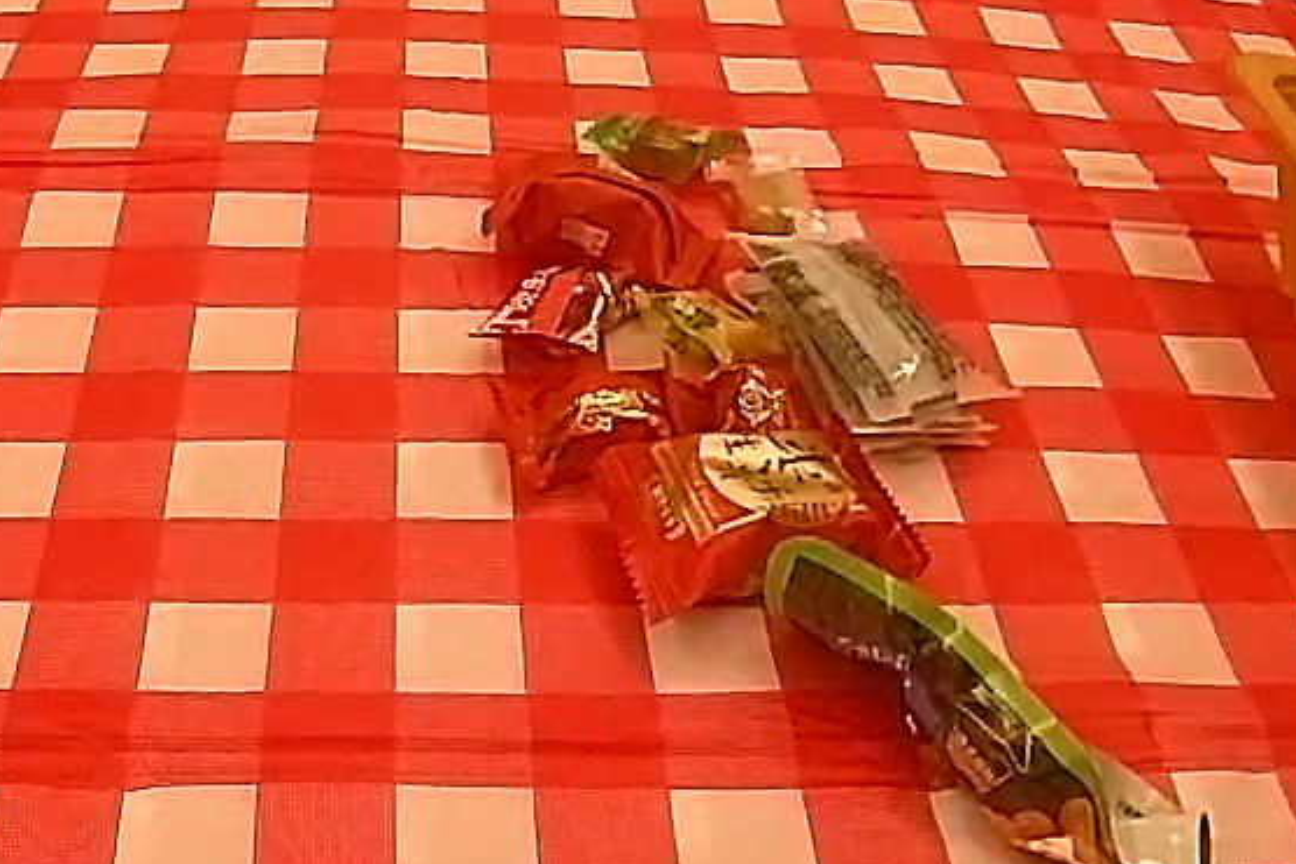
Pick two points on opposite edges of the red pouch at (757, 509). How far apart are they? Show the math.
Physical span ~ 6.2 cm
Edge pixels: (615, 536), (881, 487)
Span in the image = sqrt((881 - 615)**2 + (536 - 487)**2) = 270 px
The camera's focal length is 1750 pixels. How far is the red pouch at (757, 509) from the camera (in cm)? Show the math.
Distance = focal length * physical span / span in the image = 1750 * 6.2 / 270 = 40.2 cm
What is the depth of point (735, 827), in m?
0.35
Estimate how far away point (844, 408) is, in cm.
42.9
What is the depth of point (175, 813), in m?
0.33
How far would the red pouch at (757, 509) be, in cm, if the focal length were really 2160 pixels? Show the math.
Distance = focal length * physical span / span in the image = 2160 * 6.2 / 270 = 49.6 cm
